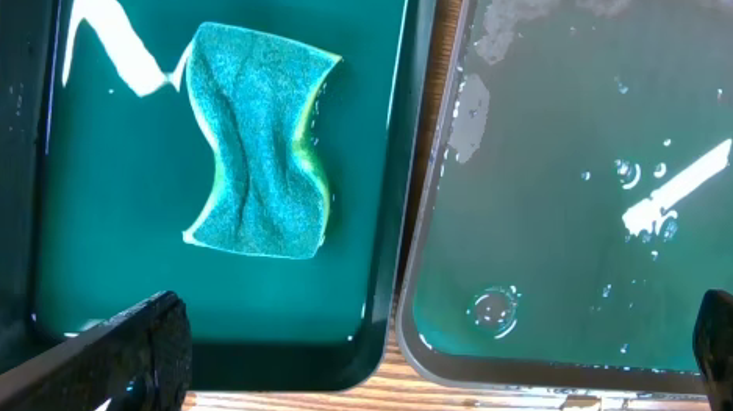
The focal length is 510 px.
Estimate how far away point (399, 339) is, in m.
0.298
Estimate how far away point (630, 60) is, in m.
0.327
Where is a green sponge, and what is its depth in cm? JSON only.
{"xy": [257, 74], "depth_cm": 24.3}
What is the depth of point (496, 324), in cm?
32.5
